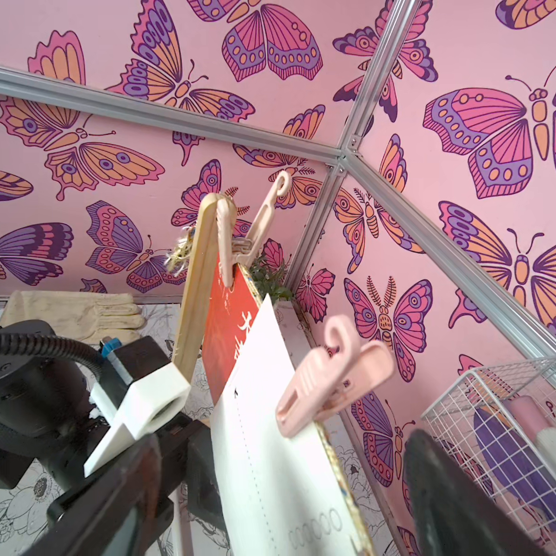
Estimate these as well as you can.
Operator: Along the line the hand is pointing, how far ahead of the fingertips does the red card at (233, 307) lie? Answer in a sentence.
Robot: Ignoring sideways offset, the red card at (233, 307) is ahead of the fingertips along the approach axis by 120 millimetres.
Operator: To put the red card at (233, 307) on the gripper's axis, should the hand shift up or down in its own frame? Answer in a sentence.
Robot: To aim directly at the red card at (233, 307), the end effector must shift, in its own frame, down.
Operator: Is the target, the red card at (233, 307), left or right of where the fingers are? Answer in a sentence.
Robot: In the photo, the red card at (233, 307) is found to the left of the gripper.
